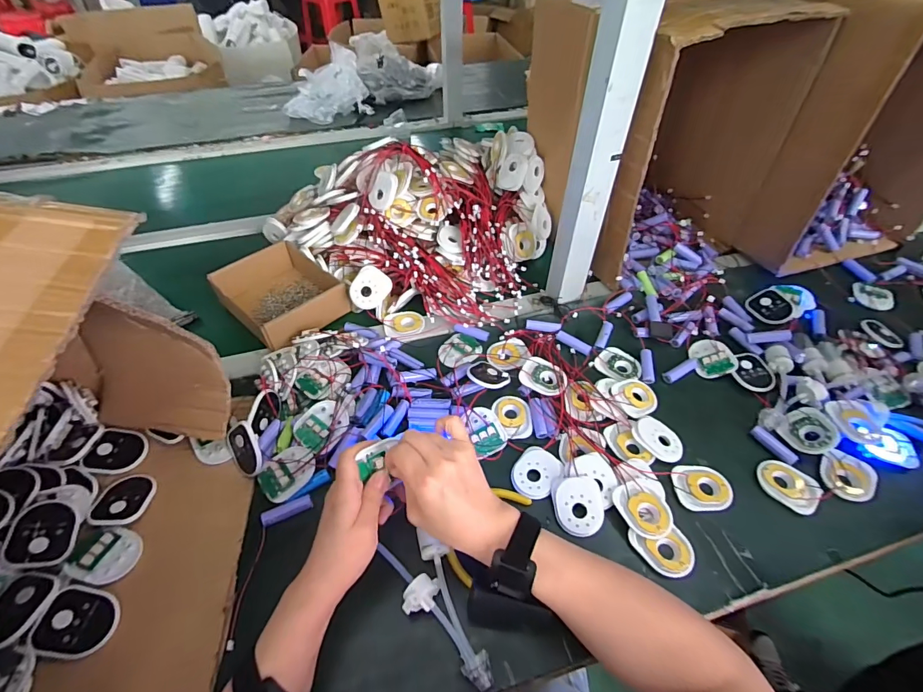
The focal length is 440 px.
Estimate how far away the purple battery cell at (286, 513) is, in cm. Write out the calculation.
Endpoints: (260, 521), (312, 500)
Real span ~ 5.8 cm
Span in the image = sqrt((312 - 260)**2 + (521 - 500)**2) = 56 px
Distance from the camera = focal length * real span / span in the image = 440 * 5.8 / 56 = 45.6 cm
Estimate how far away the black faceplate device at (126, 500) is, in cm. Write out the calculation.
Endpoints: (86, 520), (156, 482)
Real span ~ 8.2 cm
Span in the image = sqrt((156 - 86)**2 + (520 - 482)**2) = 80 px
Distance from the camera = focal length * real span / span in the image = 440 * 8.2 / 80 = 45.1 cm
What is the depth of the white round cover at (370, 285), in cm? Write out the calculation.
Endpoints: (383, 272), (355, 306)
Real span ~ 6.2 cm
Span in the image = sqrt((383 - 355)**2 + (306 - 272)**2) = 44 px
Distance from the camera = focal length * real span / span in the image = 440 * 6.2 / 44 = 62.0 cm
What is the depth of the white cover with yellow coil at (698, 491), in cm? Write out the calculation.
Endpoints: (673, 488), (732, 488)
Real span ~ 6.3 cm
Span in the image = 732 - 673 = 59 px
Distance from the camera = focal length * real span / span in the image = 440 * 6.3 / 59 = 47.0 cm
